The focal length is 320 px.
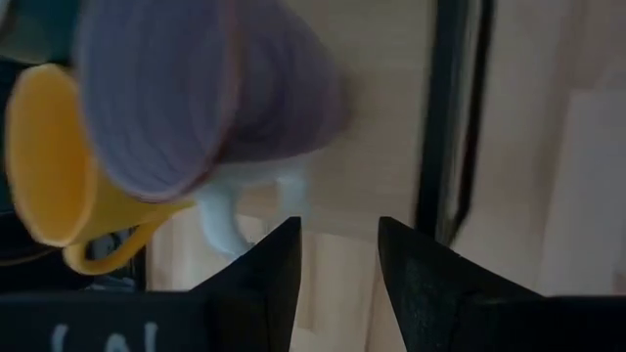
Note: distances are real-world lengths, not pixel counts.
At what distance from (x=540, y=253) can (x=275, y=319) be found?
0.286 m

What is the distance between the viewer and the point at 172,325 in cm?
3.5

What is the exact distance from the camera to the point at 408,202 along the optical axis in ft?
0.546

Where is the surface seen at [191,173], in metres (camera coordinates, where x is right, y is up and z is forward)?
(-0.037, 0.002, 0.094)

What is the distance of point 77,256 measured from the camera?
0.580ft

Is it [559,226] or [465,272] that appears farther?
[559,226]

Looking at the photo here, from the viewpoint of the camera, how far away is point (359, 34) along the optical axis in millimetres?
171

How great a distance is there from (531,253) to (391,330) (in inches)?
6.05

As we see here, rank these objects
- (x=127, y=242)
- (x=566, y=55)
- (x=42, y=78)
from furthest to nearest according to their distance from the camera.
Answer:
1. (x=566, y=55)
2. (x=127, y=242)
3. (x=42, y=78)

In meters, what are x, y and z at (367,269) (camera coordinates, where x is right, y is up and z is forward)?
(0.056, -0.096, 0.337)

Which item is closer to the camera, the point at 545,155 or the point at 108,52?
the point at 108,52

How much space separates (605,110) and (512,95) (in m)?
0.064

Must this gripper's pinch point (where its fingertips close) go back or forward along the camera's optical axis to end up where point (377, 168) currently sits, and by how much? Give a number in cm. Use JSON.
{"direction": "forward", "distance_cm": 6.4}

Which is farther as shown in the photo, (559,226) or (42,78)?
(559,226)

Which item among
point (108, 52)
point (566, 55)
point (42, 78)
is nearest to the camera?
point (108, 52)

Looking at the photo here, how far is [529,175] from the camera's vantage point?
26.6 cm

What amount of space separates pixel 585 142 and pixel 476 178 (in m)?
0.082

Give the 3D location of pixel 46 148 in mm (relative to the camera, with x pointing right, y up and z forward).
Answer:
(-150, 17, 175)

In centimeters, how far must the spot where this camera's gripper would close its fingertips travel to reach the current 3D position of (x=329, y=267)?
25.9

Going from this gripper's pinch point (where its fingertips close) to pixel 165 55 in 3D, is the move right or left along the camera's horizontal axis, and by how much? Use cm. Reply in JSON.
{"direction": "left", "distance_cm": 5.6}

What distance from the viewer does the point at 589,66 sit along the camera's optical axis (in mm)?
242

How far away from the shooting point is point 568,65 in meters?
0.247

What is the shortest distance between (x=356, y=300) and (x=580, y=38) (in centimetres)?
30.7

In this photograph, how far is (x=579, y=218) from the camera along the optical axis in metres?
0.253

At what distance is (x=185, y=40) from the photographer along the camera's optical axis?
0.309ft

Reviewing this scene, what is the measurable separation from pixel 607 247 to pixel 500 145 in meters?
0.112

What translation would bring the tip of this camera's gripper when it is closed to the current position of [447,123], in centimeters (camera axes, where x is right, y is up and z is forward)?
(4.2, 4.1, 1.4)
